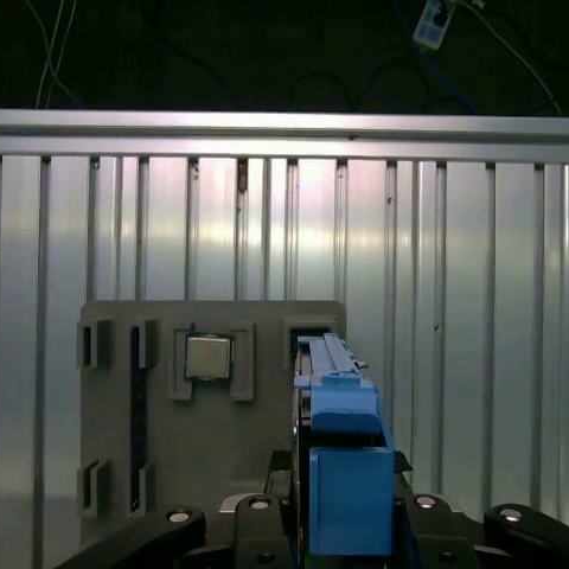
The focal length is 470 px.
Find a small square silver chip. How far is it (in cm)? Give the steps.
Position in the image: (209, 352)
Edge pixels: (186, 357), (230, 357)
Apparent size = 230 - 186 = 44 px
Actual size ≈ 3.3 cm
Distance = focal length × actual size / apparent size = 470 × 3.3 / 44 = 35.2 cm
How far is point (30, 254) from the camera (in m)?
0.376
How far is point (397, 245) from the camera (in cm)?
37.8
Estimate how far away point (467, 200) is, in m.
0.379
